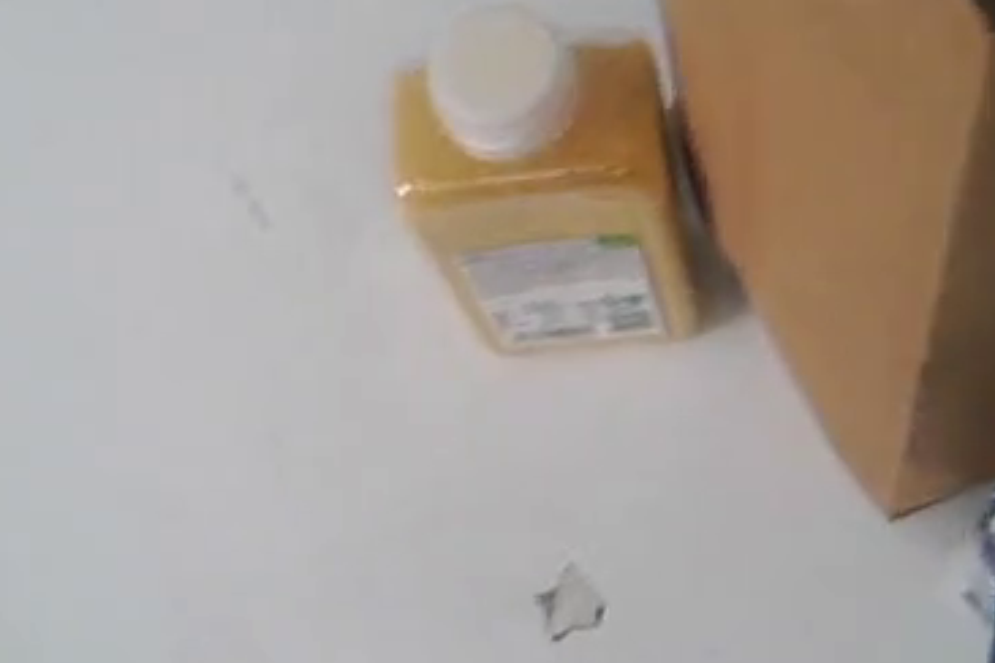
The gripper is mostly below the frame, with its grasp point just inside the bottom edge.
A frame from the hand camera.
the small pale scrap at (566,607) horizontal side vs hand - Right.
jaw tips to the yellow-grain bottle at (534,188) forward along the tool axis - 26.1 cm.
end effector lateral offset to the yellow-grain bottle at (534,188) - Right by 1.9 cm.
